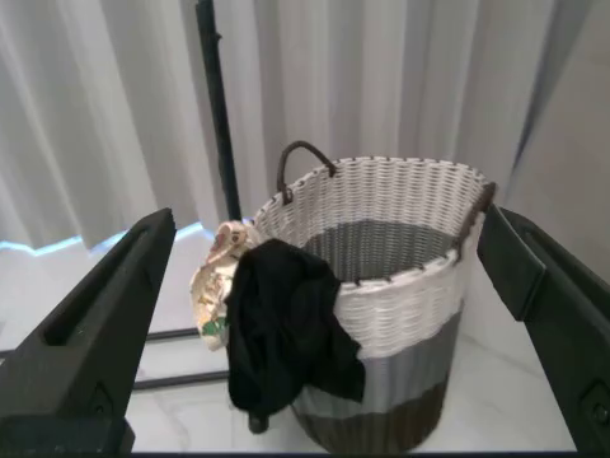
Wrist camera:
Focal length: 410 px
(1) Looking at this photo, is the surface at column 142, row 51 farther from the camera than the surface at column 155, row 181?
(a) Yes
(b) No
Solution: (b)
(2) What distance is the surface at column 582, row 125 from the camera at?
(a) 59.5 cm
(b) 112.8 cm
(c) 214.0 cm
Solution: (b)
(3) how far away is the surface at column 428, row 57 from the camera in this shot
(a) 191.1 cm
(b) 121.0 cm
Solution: (b)
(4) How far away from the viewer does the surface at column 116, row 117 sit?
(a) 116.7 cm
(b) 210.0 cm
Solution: (a)
